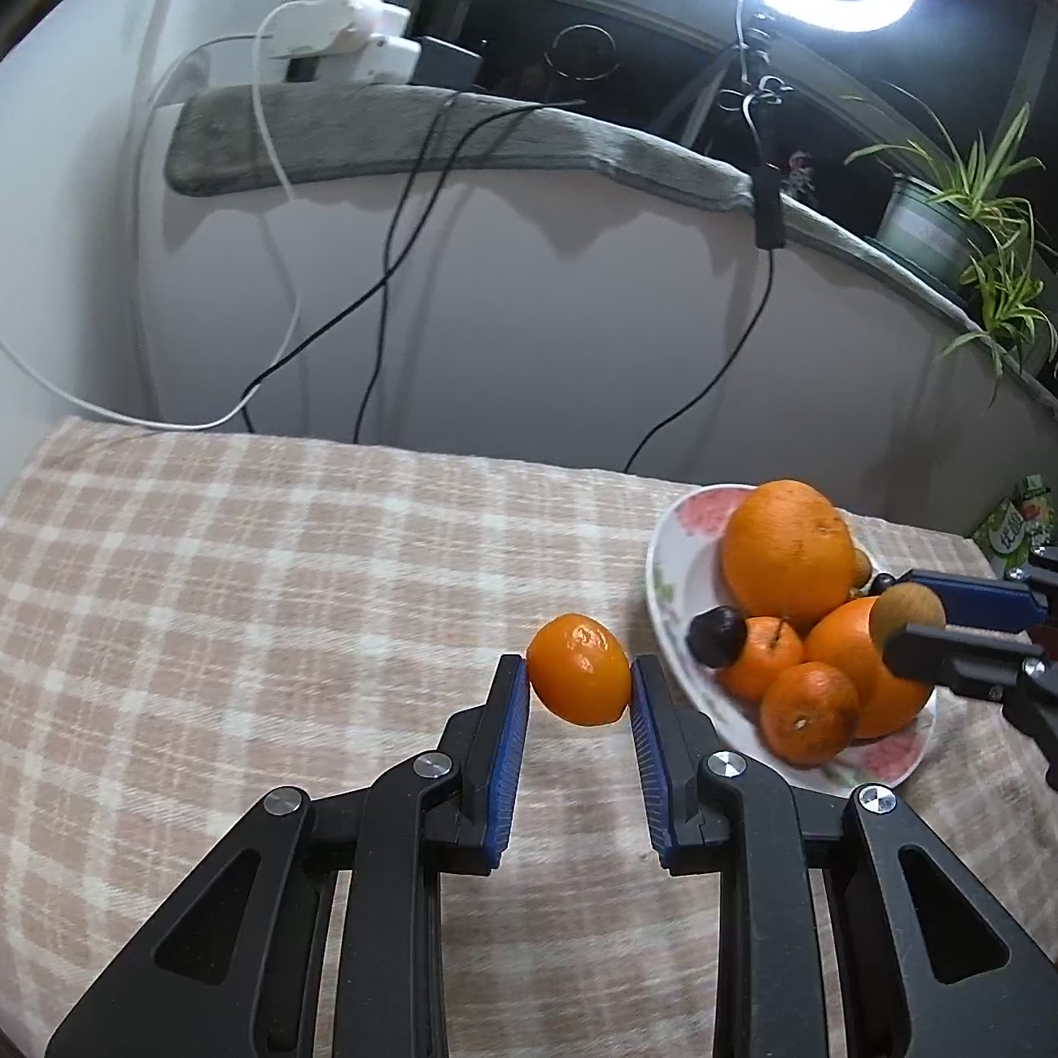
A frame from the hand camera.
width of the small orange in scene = 2.4 cm
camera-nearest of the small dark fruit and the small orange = The small orange
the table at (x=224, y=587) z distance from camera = 17.0 cm
